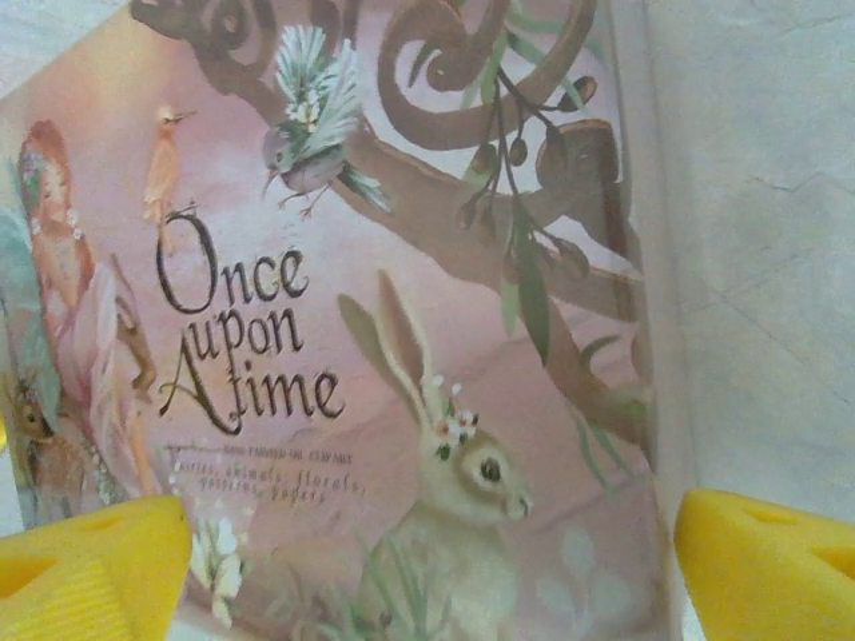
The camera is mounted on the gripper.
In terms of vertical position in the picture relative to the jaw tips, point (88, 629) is further down.
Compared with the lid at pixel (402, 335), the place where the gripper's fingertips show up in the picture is lower.
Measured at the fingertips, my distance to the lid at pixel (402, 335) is 3.5 centimeters.
